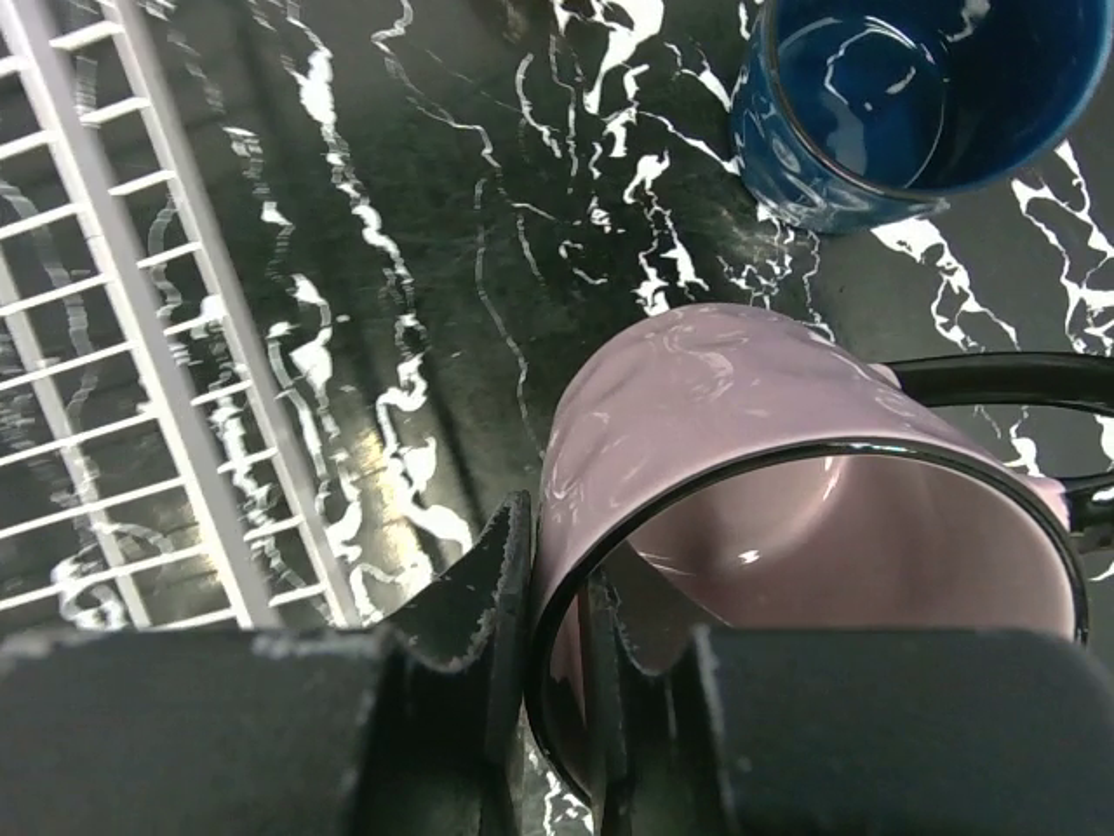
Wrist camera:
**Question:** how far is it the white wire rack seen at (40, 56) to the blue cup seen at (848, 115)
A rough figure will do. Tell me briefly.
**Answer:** approx 26 centimetres

